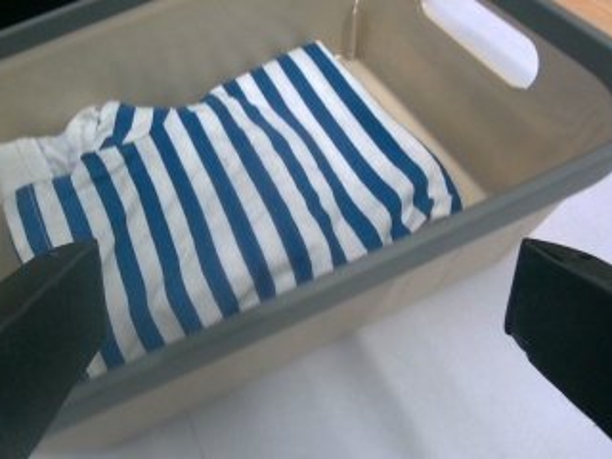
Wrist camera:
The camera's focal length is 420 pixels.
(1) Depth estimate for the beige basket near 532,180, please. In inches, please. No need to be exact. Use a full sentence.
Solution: From the viewpoint of this photo, the beige basket near 532,180 is 5 in away.
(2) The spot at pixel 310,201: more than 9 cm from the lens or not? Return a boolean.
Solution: True
